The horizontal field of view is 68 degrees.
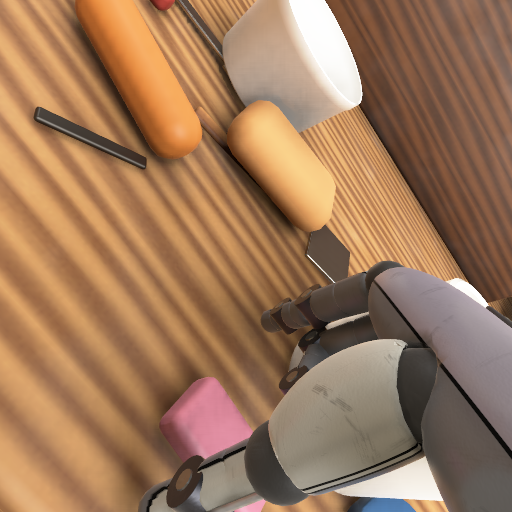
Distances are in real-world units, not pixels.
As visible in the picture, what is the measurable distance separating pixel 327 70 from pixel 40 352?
29.1 cm

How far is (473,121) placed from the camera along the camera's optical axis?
1.428ft

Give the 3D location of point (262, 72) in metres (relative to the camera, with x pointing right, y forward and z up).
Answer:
(0.004, 0.241, 0.118)

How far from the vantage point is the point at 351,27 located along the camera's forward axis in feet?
1.442

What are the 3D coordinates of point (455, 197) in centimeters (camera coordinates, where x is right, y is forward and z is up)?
(25.7, 48.4, 7.5)

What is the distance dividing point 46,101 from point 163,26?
11.8cm

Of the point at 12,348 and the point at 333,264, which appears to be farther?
the point at 333,264

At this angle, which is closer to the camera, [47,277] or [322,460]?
[322,460]

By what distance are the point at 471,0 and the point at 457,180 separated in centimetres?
19.2

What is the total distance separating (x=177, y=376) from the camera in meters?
0.148

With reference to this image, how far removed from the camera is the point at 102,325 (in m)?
0.134

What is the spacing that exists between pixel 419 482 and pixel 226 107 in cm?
23.0

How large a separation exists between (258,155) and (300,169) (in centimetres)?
2.7

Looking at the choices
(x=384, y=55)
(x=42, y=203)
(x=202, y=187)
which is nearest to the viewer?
(x=42, y=203)

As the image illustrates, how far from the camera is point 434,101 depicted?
0.441 meters

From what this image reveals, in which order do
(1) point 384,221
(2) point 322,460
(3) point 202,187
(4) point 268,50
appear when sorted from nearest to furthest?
(2) point 322,460
(3) point 202,187
(4) point 268,50
(1) point 384,221

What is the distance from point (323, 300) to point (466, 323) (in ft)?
0.213

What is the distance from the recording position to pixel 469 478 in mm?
56

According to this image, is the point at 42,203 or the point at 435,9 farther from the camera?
the point at 435,9

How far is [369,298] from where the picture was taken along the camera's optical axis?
0.109 metres

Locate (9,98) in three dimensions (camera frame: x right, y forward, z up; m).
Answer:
(-0.093, 0.142, 0.060)

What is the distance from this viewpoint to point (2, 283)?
117 mm

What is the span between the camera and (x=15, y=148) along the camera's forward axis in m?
0.136
